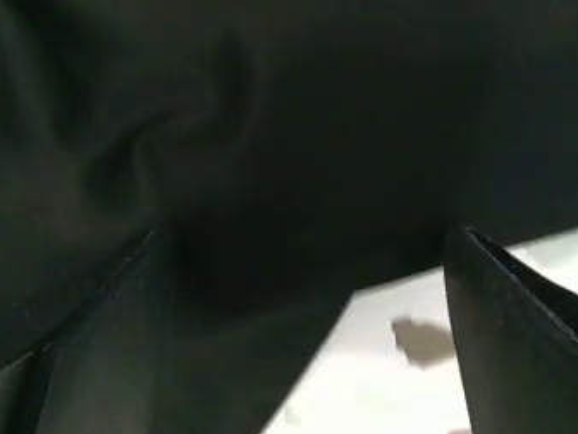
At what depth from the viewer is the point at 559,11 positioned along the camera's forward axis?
5.39 inches

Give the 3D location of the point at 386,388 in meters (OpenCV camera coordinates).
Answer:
(0.028, 0.048, 0.194)

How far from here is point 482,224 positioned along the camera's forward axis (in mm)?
161

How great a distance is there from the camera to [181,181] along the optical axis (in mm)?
159

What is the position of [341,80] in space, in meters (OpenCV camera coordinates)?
(0.012, -0.030, 0.147)

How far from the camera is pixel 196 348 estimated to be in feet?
0.587

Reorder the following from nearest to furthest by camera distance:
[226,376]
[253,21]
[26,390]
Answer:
[26,390] < [253,21] < [226,376]

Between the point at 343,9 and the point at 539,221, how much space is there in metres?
0.069

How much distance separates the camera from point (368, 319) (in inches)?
7.25

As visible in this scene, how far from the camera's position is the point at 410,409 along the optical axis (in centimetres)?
19.7

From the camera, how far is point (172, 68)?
148 millimetres

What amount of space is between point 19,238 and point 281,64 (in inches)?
2.99

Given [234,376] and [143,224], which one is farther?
[234,376]

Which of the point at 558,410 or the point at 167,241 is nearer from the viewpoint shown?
the point at 558,410

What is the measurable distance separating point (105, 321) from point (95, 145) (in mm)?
62

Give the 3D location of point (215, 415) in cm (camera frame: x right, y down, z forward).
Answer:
(-2.0, 5.5, 19.3)

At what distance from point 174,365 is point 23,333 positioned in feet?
0.312

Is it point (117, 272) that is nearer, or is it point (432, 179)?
point (117, 272)

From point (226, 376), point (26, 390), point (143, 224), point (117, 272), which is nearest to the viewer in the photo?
point (26, 390)

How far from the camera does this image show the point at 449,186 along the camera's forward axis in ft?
0.515

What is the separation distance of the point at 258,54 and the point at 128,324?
6.4 cm

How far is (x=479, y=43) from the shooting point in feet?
0.464
